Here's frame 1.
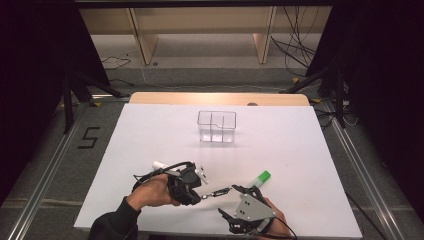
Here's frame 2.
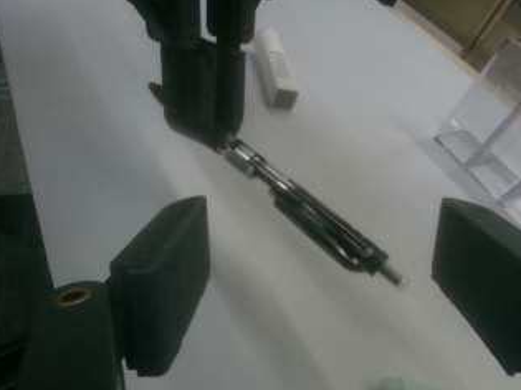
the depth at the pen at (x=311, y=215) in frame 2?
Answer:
143 millimeters
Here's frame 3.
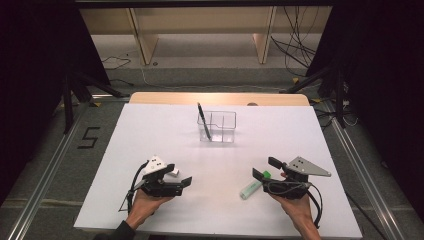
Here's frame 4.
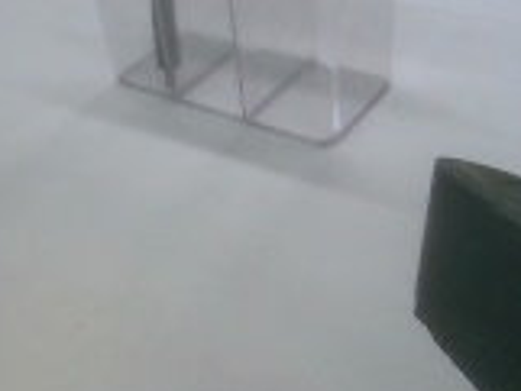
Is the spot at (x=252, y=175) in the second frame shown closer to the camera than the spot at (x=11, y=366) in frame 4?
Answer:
Yes
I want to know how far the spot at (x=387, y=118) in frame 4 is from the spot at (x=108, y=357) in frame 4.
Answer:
161 millimeters
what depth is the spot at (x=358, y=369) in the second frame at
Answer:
169 millimeters
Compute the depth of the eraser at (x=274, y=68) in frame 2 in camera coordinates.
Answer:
296 millimeters
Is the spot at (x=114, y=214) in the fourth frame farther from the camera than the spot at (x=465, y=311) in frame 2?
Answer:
Yes
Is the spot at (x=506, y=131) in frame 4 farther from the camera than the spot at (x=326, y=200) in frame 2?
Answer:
Yes
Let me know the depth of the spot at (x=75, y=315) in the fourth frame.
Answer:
243 millimeters
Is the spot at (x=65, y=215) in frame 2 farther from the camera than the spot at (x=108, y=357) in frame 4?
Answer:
No
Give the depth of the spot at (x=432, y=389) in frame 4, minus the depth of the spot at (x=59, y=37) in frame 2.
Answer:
-67 millimeters
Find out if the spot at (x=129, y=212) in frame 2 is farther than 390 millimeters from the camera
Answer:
No
